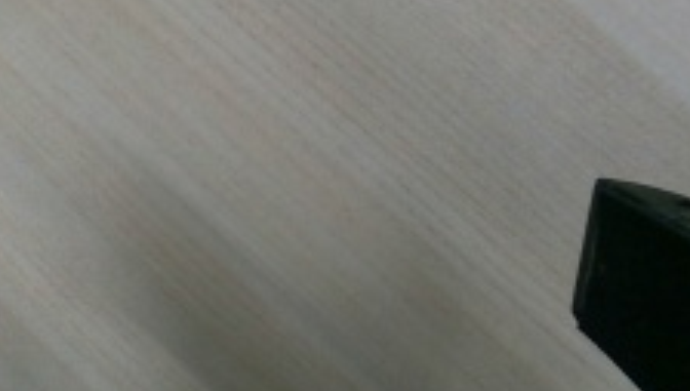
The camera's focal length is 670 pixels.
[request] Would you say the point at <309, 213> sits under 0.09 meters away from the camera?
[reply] No
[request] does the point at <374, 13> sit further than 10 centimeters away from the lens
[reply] Yes
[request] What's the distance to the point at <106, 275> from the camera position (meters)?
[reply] Approximately 0.128 meters.
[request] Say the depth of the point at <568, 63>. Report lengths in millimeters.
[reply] The point at <568, 63> sits about 138 millimeters away.
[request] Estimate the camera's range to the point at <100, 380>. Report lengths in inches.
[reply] Its depth is about 5.0 inches.
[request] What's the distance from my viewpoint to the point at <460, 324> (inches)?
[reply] I'd estimate 5.3 inches.
